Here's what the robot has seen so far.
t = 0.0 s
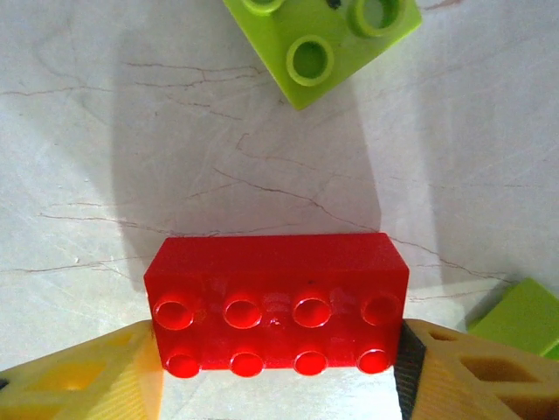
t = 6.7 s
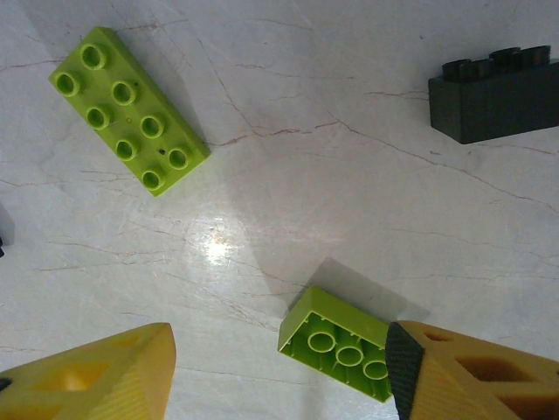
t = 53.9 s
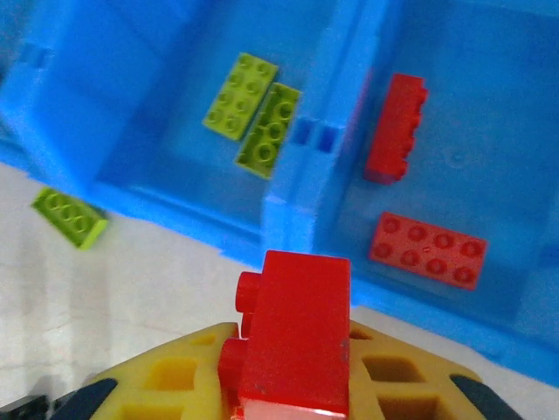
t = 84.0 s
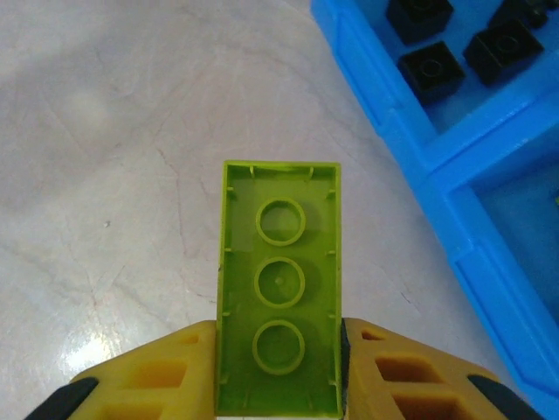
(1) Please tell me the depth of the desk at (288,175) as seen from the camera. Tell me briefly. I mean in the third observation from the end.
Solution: Roughly 0.154 m.
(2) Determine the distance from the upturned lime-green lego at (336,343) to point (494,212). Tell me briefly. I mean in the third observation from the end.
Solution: Estimated: 0.094 m.
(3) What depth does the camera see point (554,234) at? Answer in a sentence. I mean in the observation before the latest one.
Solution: Point (554,234) sits about 0.210 m away.
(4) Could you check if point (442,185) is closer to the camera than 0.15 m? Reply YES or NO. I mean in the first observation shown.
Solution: YES
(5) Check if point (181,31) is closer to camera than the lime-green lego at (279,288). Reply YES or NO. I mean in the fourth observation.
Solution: NO
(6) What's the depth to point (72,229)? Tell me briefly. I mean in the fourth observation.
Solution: Estimated at 0.241 m.
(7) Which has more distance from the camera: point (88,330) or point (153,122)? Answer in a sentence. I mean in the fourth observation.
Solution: Point (153,122) is the farther one.
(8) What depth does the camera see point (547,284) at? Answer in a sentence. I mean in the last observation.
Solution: Its depth is about 0.199 m.
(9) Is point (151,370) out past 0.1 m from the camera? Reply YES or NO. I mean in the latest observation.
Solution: NO
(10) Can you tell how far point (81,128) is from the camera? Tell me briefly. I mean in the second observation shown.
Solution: 0.153 m.
